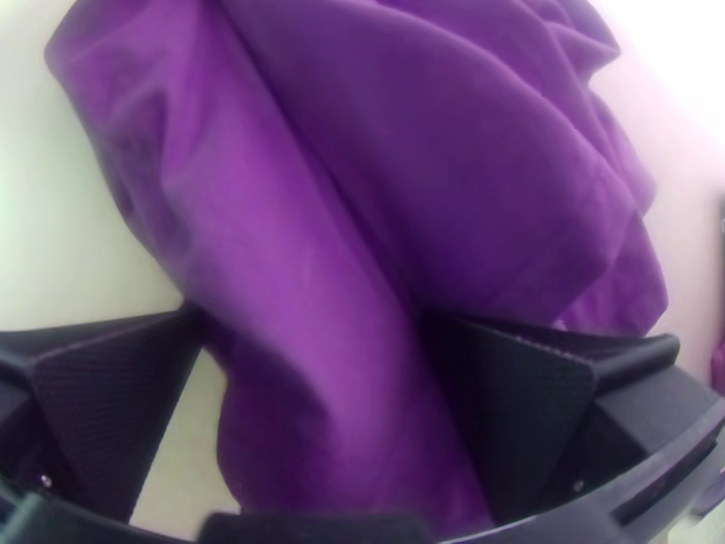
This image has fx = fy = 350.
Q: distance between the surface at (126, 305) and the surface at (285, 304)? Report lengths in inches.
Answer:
It comes to 3.5 inches.
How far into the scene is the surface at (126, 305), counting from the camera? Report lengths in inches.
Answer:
Roughly 4.8 inches from the viewpoint.
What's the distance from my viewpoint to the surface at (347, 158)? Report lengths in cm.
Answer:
Its depth is about 10.0 centimetres.
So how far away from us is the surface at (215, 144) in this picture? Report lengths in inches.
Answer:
That's 3.5 inches.
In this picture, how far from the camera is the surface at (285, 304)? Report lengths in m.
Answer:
About 0.087 metres.
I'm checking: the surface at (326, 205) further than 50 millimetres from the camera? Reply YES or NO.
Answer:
YES
